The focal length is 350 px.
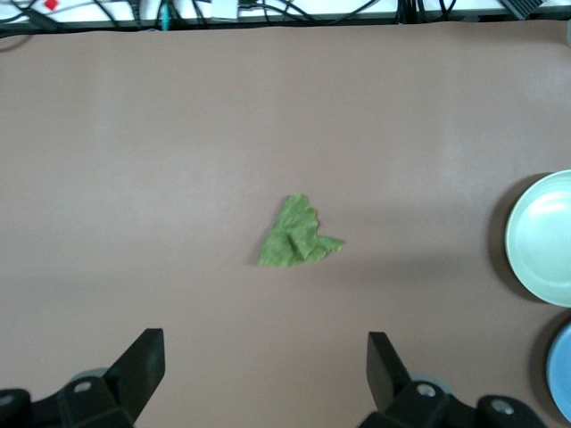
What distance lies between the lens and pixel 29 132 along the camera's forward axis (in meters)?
0.505

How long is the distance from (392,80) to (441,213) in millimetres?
210

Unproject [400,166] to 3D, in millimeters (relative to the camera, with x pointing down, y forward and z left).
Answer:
(-76, 510, -165)

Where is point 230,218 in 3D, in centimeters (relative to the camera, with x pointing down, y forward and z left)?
(0.0, 50.9, 8.5)

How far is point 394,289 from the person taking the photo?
1.681ft

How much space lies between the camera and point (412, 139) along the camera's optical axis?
1.671 feet

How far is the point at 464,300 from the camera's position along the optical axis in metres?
0.513

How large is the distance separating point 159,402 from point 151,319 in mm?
125

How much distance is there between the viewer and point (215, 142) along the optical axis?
0.507m

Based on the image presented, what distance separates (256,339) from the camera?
0.512 m

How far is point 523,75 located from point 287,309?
0.493m

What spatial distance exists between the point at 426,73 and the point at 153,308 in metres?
0.534

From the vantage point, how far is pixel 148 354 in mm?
136

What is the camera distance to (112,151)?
50.7cm

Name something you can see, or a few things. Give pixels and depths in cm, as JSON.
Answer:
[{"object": "lettuce", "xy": [296, 234], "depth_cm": 49.4}]
